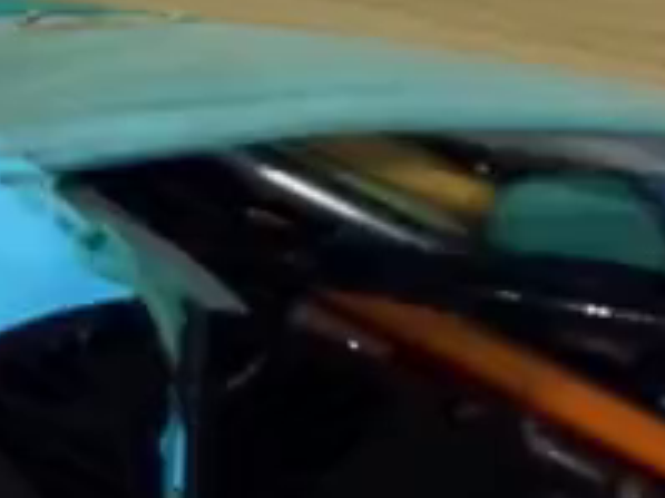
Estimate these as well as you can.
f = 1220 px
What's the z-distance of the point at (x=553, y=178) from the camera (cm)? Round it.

Maybe 27 centimetres.

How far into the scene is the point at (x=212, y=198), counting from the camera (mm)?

Its depth is about 220 millimetres.

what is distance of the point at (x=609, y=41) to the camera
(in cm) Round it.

The point at (x=609, y=41) sits about 30 centimetres away.

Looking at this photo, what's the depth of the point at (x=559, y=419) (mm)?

It's about 262 millimetres away.

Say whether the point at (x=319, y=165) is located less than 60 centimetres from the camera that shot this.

Yes

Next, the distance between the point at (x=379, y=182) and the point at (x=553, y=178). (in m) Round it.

About 0.04 metres, straight-line.

